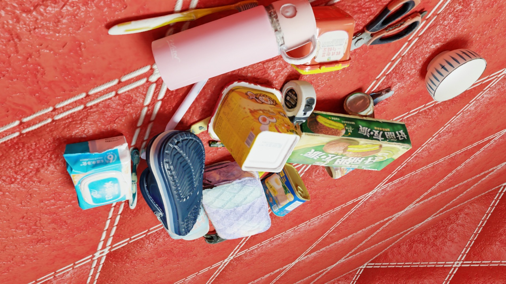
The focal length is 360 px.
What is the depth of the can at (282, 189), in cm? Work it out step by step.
Endpoints: (273, 173), (295, 208)
True size ≈ 9.8 cm
Size in pixels = sqrt((295 - 273)^2 + (208 - 173)^2) = 41 px
Distance = focal length * true size / size in pixels = 360 * 9.8 / 41 = 86.0 cm
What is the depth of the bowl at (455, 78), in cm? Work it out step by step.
Endpoints: (426, 68), (485, 68)
True size ≈ 12.3 cm
Size in pixels = 485 - 426 = 59 px
Distance = focal length * true size / size in pixels = 360 * 12.3 / 59 = 75.1 cm
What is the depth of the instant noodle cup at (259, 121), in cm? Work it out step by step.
Endpoints: (207, 131), (297, 131)
True size ≈ 14.2 cm
Size in pixels = 297 - 207 = 90 px
Distance = focal length * true size / size in pixels = 360 * 14.2 / 90 = 56.8 cm
